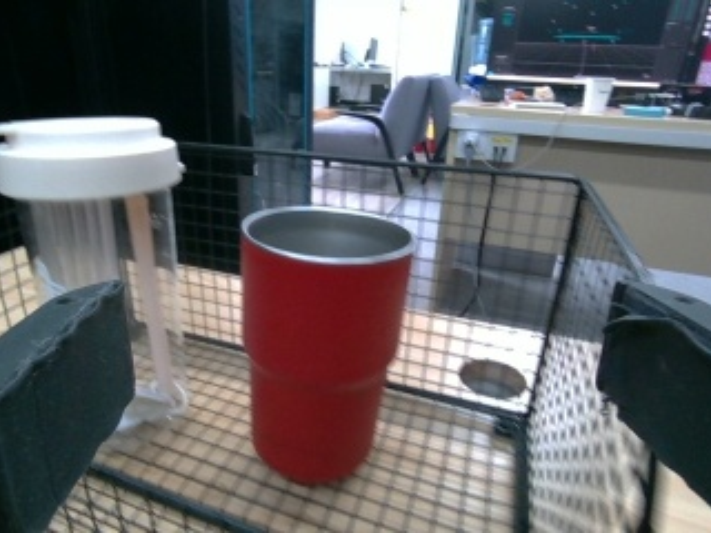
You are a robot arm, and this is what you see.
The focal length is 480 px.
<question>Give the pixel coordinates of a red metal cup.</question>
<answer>column 325, row 334</answer>
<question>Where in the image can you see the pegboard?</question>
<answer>Pegboard not visible.</answer>
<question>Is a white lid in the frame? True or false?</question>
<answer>True.</answer>
